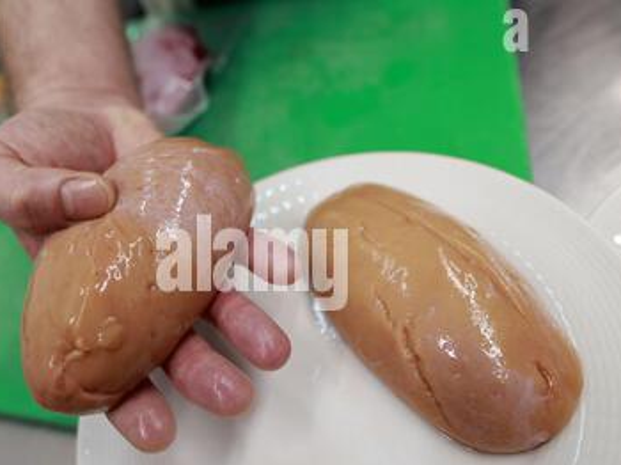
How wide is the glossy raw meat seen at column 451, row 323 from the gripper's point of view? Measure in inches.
3 inches
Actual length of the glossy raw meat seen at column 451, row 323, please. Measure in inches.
6 inches
